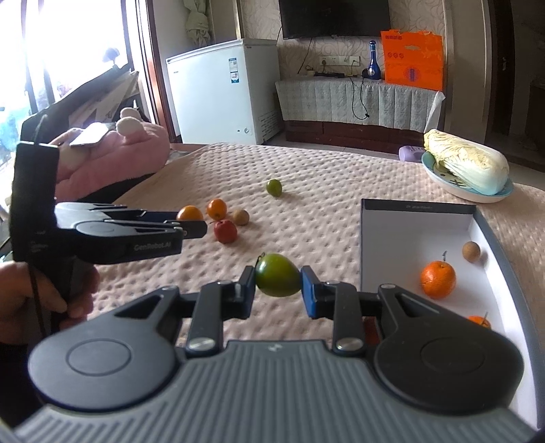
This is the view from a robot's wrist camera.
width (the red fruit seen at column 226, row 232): 3.0 centimeters
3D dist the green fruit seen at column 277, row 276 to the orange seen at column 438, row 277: 17.4 centimeters
